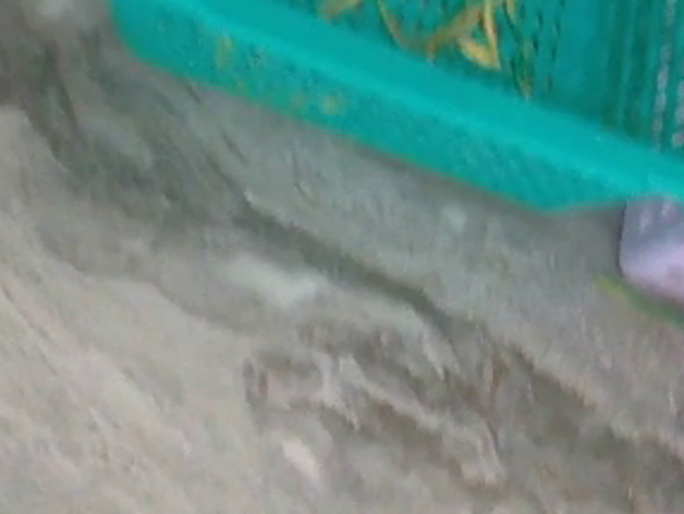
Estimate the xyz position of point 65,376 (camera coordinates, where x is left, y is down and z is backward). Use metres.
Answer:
(0.093, 0.040, -0.311)

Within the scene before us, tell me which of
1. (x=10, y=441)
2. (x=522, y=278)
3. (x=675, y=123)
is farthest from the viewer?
(x=522, y=278)

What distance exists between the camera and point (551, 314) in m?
0.379

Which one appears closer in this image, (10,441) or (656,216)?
(10,441)

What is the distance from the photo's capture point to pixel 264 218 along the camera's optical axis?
35.2cm

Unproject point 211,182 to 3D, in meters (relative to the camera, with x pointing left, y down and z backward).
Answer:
(0.049, -0.028, -0.349)

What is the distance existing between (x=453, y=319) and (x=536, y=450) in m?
0.058

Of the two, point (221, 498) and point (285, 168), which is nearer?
point (221, 498)

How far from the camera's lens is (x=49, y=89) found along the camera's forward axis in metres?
0.340

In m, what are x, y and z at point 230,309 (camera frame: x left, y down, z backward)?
(0.040, 0.019, -0.337)

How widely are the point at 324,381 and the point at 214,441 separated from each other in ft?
0.149

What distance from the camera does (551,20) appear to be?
0.422 metres

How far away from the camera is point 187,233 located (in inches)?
13.40

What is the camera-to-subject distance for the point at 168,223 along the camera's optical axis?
0.339 m

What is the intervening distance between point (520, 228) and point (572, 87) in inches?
2.89

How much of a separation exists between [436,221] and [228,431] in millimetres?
119

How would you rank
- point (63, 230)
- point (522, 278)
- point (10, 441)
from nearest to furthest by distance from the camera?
point (10, 441)
point (63, 230)
point (522, 278)

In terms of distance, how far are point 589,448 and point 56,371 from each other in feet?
0.660

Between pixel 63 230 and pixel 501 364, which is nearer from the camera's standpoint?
pixel 63 230

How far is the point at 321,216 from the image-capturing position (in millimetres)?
360

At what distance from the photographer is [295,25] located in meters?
0.258

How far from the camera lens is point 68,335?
1.033 feet

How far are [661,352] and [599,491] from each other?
66 mm
